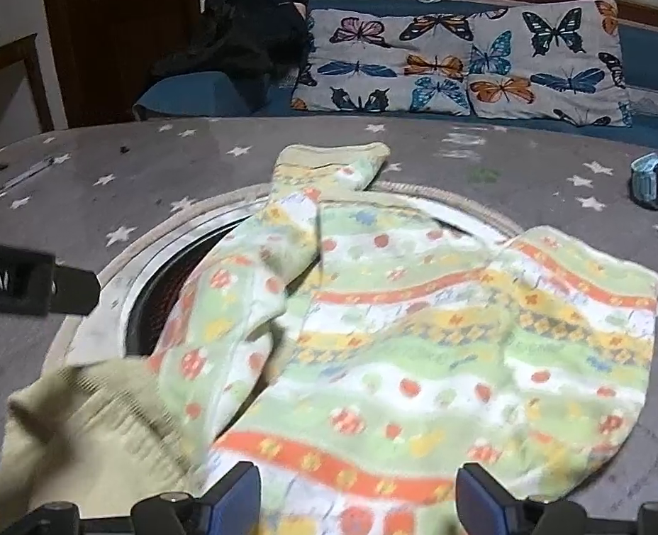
I want to know how far the surface at 132,460 is from the camera. No need to be exact. Don't use digits.
one hundred eighty-five millimetres

Depth of the surface at 128,128 minus depth of the surface at 490,349? No need to be exact. Don't use digits.
four hundred thirty-two millimetres

How much distance separates the camera from the surface at 131,147? No need to be exact. Don't use digits.
five hundred eighty millimetres

What is the distance between the surface at 128,128 and the surface at 117,281, measured point to point? No need to be exact. Don't use digits.
three hundred eighty-seven millimetres

